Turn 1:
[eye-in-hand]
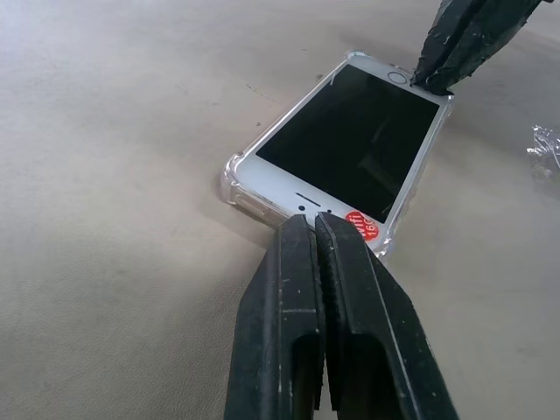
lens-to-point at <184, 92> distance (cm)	14.4
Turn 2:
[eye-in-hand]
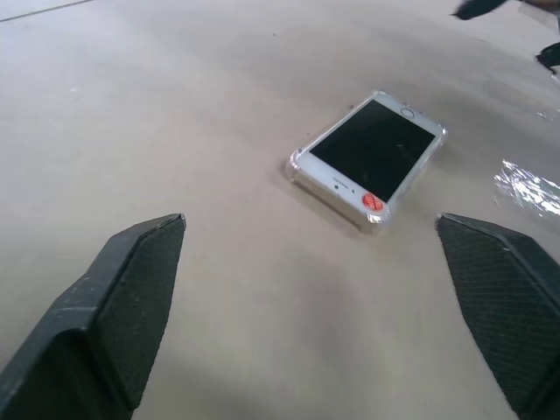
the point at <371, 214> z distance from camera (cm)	17.0
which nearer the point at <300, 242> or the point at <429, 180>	point at <300, 242>
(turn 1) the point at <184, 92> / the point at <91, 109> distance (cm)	3.7
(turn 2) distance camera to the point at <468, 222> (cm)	8.6
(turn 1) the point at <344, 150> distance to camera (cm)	13.5
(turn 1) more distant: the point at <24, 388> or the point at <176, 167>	point at <176, 167>
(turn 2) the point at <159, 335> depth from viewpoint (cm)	8.0
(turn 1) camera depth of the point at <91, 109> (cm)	12.9
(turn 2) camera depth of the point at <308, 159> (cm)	18.4
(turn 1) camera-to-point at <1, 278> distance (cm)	8.8
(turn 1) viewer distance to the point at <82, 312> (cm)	8.6
